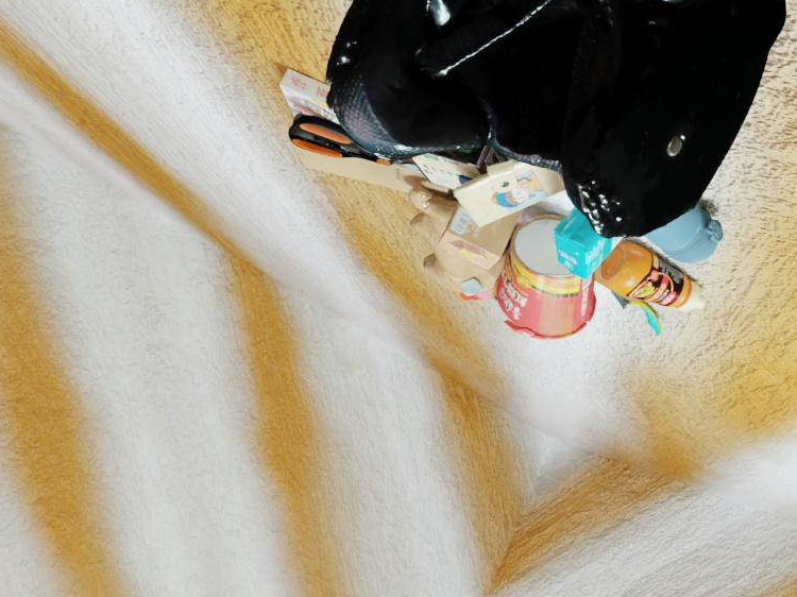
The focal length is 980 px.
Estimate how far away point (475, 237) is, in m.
1.220
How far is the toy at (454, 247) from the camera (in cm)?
139.9
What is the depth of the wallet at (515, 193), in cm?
109.6
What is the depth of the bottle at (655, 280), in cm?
123.9
